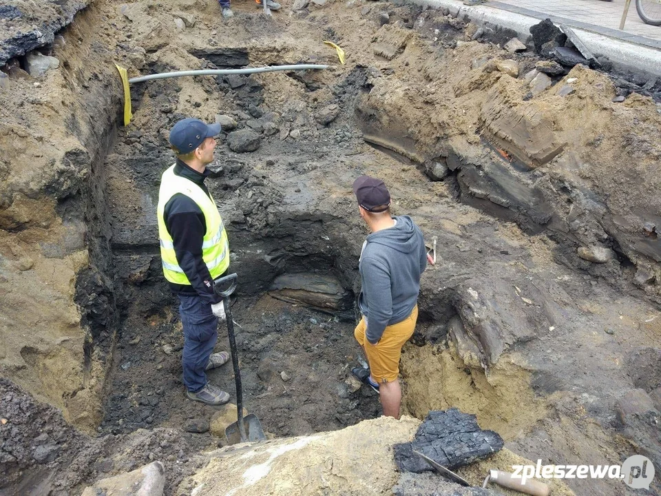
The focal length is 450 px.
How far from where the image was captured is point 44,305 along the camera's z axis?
118 inches

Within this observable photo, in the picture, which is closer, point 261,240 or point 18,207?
point 18,207

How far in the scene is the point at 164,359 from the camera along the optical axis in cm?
400

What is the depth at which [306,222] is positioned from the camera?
4645 millimetres

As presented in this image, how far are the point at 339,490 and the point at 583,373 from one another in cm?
189

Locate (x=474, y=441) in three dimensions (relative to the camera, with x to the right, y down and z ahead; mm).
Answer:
(668, 899, 2082)

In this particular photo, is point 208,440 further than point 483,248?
No

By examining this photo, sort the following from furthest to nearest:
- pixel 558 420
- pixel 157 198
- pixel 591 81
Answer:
pixel 157 198, pixel 591 81, pixel 558 420

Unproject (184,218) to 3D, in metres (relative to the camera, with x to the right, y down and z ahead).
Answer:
(-0.92, -0.18, 2.81)

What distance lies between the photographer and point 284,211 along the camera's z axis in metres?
4.59

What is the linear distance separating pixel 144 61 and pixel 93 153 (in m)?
2.39

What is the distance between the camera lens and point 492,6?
6.44m

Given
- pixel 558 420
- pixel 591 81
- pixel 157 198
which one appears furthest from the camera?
pixel 157 198

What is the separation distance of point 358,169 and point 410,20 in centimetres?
307

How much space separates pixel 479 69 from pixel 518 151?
54.0 inches

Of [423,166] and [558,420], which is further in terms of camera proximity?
[423,166]

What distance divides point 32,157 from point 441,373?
3.51 meters

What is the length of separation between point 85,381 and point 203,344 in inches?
32.4

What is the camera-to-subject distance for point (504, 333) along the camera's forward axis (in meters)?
3.22

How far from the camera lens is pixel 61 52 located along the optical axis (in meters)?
4.45

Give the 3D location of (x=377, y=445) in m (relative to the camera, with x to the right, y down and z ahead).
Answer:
(0.22, 0.94, 2.13)

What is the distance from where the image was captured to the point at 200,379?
3.64 metres

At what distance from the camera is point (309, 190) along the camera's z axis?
16.0 feet
